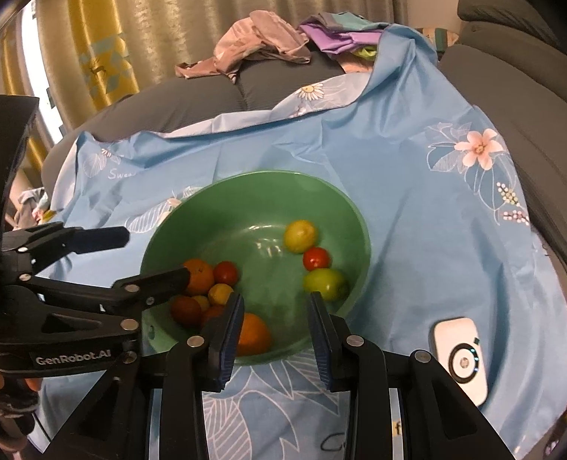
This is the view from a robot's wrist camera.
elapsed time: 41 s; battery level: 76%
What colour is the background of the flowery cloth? The cloth is light blue.
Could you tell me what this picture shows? Black robotic grippers reach towards a large bowl of small round fruits or tomatoes on a floral cloth, with a dark sofa and a pile of clothes behind.
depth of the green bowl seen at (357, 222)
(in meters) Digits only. 0.196
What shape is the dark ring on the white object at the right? The dark ring is round.
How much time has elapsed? 41 seconds
